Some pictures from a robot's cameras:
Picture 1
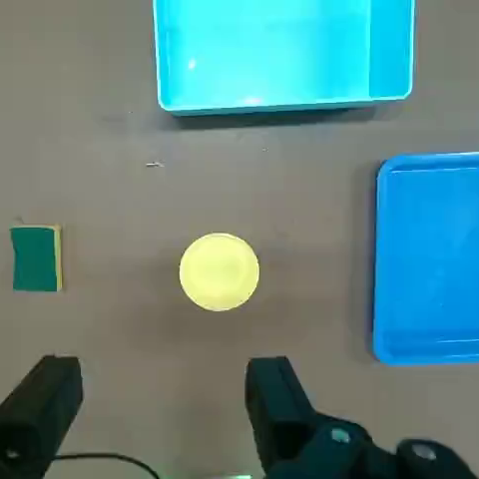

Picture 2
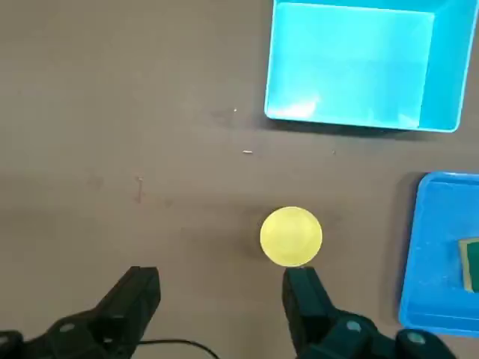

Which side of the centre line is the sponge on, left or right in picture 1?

Left

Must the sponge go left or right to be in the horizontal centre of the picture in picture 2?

Left

